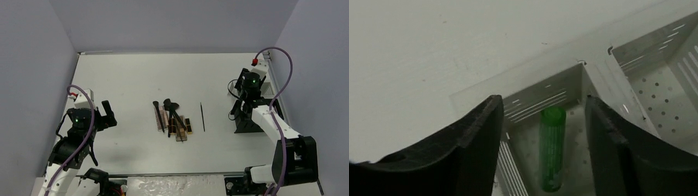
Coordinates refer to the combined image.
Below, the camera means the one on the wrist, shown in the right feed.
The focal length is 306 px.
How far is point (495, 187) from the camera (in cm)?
17.0
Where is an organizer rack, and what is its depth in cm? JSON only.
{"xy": [522, 83], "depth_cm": 18.6}
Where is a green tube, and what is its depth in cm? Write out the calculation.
Position in the image: (553, 148)
Edge pixels: (548, 192), (553, 105)
Span in the image = sqrt((553 - 548)**2 + (192 - 105)**2) = 87 px
Real span ~ 7.2 cm
Distance = focal length * real span / span in the image = 306 * 7.2 / 87 = 25.3 cm
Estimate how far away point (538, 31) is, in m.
0.339
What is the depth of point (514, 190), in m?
0.197
